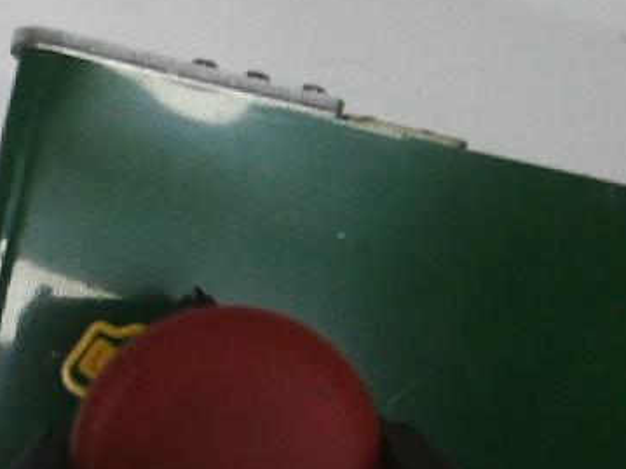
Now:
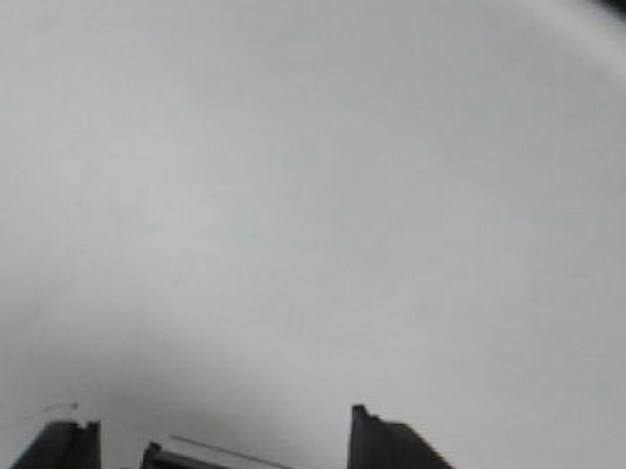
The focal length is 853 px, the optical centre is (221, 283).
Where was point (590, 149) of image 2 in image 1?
out of view
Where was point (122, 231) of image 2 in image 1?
out of view
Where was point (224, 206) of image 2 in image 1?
out of view
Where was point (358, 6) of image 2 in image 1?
out of view
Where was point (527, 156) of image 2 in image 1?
out of view
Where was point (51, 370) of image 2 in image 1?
out of view
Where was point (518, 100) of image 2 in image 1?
out of view
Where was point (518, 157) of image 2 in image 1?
out of view
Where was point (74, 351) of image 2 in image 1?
out of view
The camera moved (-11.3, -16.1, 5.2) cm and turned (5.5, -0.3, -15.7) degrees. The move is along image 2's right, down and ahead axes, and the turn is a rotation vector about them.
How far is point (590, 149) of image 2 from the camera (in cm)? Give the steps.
Match in image 1: out of view, so can't triangulate
Estimated depth ≈ 24.8 cm
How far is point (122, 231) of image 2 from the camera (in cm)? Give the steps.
Match in image 1: out of view, so can't triangulate
Estimated depth ≈ 22.7 cm
